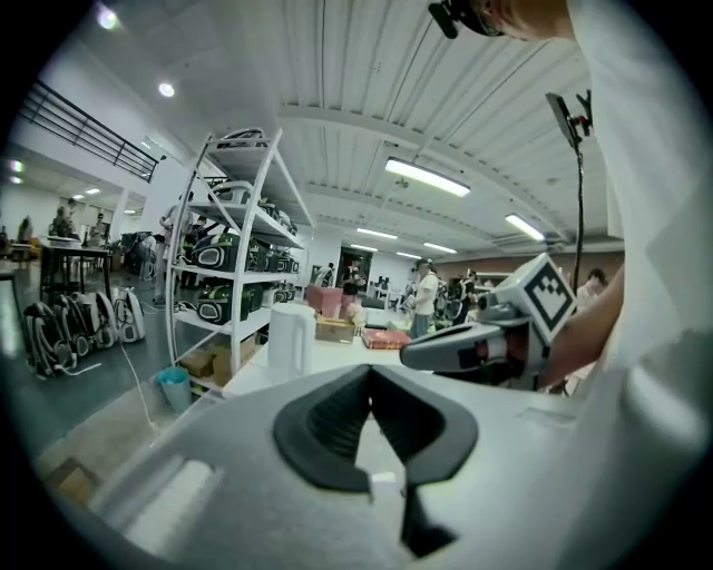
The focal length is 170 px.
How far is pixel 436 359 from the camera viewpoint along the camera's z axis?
0.491 ft

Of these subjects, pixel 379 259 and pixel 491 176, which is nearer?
pixel 491 176

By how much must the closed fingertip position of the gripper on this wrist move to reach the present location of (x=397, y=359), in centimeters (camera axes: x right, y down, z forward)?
(14.9, 32.4, 66.6)

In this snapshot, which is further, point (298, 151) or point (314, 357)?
point (298, 151)

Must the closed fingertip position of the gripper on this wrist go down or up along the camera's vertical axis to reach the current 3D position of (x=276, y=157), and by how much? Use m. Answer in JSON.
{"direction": "up", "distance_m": 0.910}

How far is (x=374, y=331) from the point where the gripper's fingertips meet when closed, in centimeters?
93.7

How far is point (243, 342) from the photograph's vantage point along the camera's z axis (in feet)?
3.45

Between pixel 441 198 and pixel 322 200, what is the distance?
9.003 ft

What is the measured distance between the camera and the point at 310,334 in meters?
0.41

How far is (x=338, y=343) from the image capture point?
86.3 cm

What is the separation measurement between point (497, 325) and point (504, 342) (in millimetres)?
19

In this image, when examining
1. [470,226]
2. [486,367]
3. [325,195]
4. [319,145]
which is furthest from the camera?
[470,226]

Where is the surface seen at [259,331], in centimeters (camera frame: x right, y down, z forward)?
(-118.6, 54.8, 166.2)

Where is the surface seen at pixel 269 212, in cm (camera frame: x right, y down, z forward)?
(-85.6, -62.9, 131.9)

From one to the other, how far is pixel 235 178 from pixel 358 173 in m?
2.04

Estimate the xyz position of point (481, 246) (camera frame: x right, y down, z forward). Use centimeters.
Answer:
(343.1, -105.7, 432.8)

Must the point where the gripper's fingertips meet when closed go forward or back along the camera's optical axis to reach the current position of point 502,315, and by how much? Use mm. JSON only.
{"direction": "forward", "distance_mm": 35}

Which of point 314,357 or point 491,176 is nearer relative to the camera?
point 314,357

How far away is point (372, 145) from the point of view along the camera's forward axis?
1.91 m

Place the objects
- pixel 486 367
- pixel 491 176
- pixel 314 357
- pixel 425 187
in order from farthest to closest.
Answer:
pixel 425 187, pixel 491 176, pixel 314 357, pixel 486 367

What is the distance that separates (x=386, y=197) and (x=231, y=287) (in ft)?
10.12

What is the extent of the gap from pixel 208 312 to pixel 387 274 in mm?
4691

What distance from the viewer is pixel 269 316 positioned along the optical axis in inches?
57.25

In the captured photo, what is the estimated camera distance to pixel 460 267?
5.17 m

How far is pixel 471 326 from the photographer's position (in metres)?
0.18

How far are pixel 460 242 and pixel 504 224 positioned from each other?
1489mm

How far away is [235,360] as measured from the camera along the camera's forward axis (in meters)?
0.83
